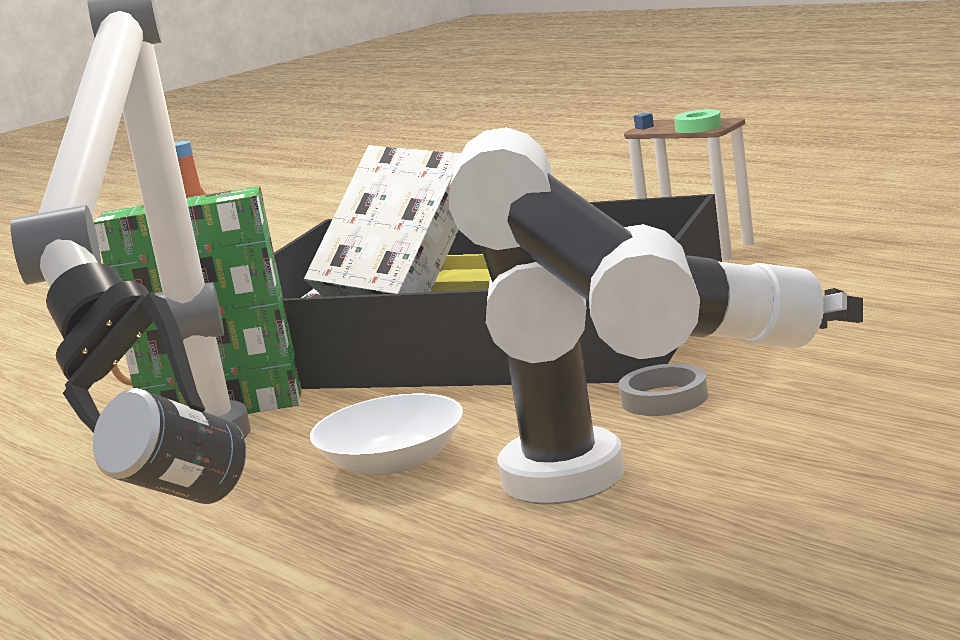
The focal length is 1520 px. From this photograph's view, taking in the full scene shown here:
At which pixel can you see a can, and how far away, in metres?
(168, 447), 1.203 metres

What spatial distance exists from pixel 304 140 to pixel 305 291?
5.126ft

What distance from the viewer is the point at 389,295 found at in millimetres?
1857

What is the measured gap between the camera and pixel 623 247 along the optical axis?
1351mm

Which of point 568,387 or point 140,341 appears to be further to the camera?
point 140,341

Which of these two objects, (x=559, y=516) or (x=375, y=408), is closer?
(x=559, y=516)

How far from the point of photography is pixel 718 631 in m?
1.218

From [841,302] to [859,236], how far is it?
83.7 cm

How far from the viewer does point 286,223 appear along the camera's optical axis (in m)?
2.877

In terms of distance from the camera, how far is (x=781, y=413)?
1.625 metres

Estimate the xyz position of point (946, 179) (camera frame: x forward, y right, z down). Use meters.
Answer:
(2.437, 0.748, -0.225)

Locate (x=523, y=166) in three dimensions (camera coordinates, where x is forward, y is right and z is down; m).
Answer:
(1.400, 0.040, -0.141)

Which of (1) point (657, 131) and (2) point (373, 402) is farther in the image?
(1) point (657, 131)

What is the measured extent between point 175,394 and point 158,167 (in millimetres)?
313

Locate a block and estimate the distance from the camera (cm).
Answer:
(643, 120), 223.2 cm

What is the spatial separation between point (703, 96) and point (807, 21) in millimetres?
1016

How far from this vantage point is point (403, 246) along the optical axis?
1.933m

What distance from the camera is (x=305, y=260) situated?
2.230 meters

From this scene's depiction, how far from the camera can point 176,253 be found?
1.730 m
